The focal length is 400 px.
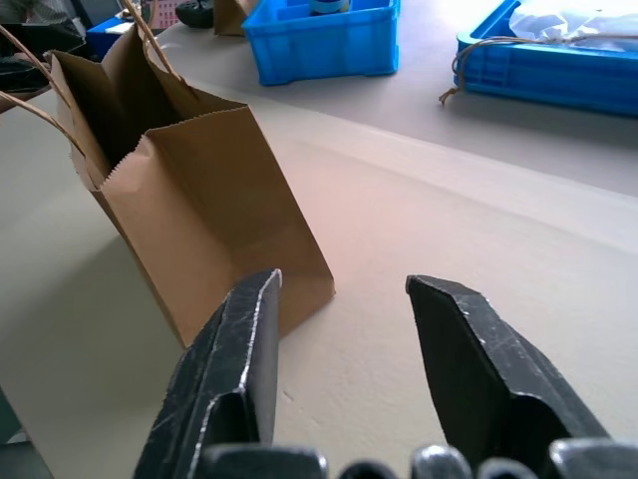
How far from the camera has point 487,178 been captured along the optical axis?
1.093ft

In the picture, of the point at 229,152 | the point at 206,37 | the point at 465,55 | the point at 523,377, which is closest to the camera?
the point at 523,377

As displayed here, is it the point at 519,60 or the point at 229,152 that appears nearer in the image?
the point at 229,152

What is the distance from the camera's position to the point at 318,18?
45.9 centimetres

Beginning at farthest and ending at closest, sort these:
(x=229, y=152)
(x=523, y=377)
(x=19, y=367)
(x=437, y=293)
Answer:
(x=19, y=367) > (x=229, y=152) > (x=437, y=293) > (x=523, y=377)

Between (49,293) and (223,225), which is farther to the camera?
(49,293)

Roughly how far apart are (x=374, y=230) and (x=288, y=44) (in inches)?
12.06

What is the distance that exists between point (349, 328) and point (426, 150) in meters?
0.21

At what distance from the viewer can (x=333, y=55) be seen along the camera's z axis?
0.49m

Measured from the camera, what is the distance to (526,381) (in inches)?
2.35

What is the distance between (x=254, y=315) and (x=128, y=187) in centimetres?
13.9

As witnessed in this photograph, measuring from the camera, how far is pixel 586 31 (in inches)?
13.87

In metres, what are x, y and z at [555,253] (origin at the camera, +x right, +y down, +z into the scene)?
(0.167, 0.009, 0.269)

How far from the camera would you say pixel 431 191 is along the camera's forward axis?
1.099ft

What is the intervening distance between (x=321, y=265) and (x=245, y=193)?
0.07 m

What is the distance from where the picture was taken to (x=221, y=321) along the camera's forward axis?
2.75 inches

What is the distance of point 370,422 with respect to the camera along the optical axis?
0.21 meters

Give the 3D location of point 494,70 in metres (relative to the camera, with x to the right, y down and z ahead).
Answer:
(0.185, -0.174, 0.396)

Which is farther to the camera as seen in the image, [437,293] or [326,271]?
[326,271]

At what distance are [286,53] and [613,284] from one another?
43.2cm

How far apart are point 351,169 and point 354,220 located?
0.07 meters

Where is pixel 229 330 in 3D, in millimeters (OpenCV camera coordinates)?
(-14, 15, 67)

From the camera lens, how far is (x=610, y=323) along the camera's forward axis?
22.8 cm
